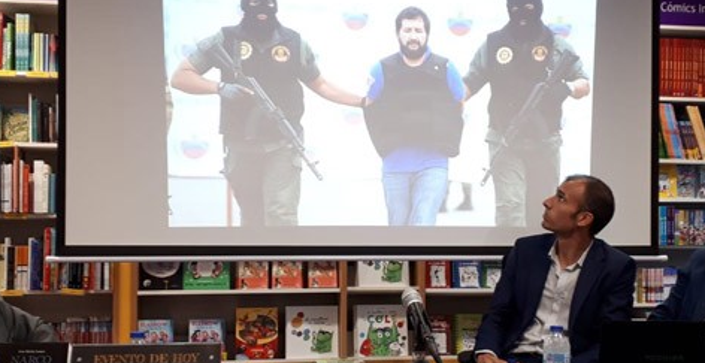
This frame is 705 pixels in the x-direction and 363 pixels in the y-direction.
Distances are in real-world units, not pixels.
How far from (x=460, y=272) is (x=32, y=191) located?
2.42 metres

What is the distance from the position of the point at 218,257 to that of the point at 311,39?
881 mm

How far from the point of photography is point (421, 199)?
3128 millimetres

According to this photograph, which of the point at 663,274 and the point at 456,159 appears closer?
the point at 456,159

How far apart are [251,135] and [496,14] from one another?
1.06 meters

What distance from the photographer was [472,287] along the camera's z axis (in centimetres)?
466

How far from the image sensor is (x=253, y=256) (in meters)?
3.02

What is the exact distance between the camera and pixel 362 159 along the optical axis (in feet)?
10.1

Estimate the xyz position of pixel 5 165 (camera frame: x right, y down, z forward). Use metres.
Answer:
(-1.86, -0.09, 4.34)

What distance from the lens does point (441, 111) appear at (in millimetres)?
3134

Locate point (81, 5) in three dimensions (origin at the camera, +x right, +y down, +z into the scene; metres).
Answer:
(-0.98, -0.64, 2.93)

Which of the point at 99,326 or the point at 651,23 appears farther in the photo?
the point at 99,326

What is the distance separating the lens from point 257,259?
3008 millimetres

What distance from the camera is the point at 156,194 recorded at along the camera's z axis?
2.97 meters

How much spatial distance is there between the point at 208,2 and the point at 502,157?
4.16 feet

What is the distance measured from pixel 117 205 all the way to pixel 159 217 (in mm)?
156

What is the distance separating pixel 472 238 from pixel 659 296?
226 cm

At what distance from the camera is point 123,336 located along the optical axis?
4383mm

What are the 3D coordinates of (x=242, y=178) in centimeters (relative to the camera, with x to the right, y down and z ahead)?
(-41, -1, 301)

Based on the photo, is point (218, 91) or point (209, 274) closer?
point (218, 91)

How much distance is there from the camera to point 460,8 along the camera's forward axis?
314 cm
